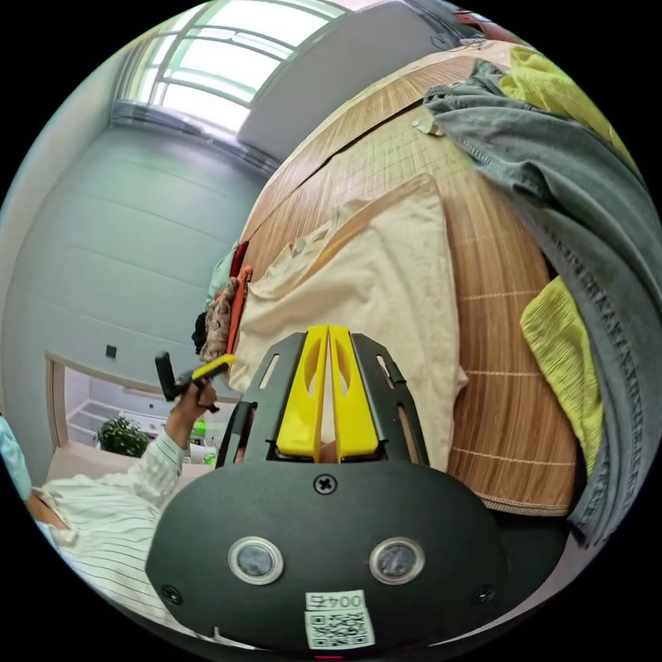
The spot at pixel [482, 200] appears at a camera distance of 6.7 in.
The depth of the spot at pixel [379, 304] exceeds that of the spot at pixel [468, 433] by 4.3 in.
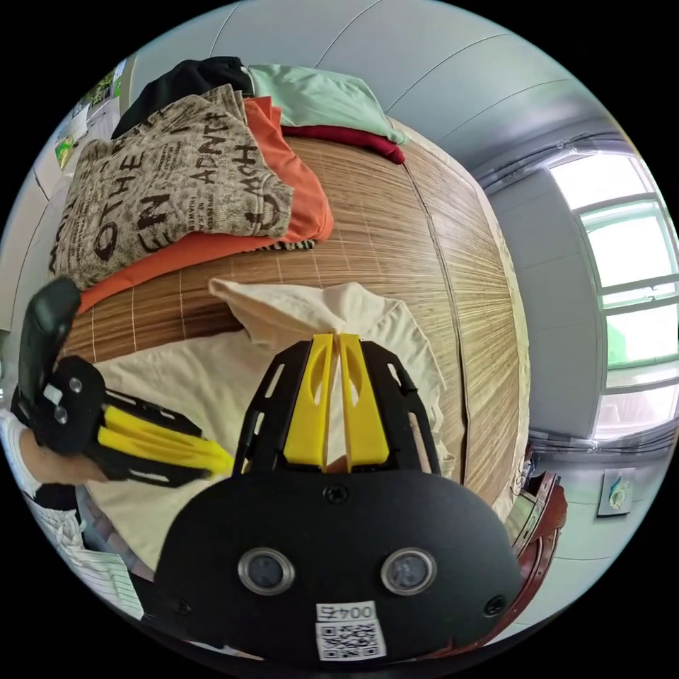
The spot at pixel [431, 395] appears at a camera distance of 14.0 in.
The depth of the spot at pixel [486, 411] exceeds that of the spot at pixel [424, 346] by 6.7 in.
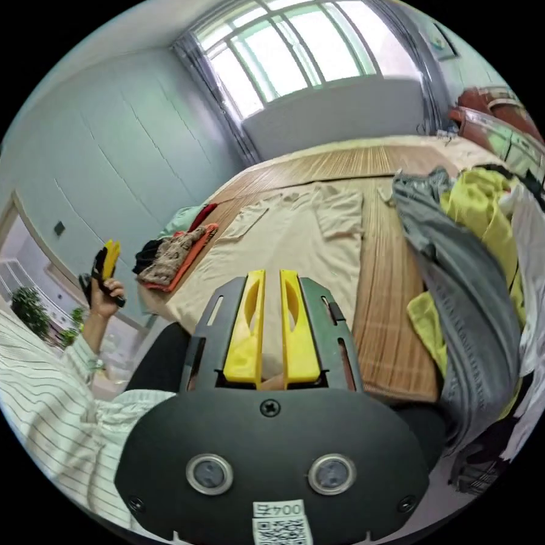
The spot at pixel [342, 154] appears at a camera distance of 38.6 in.
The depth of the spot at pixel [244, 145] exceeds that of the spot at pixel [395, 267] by 71.0 in.
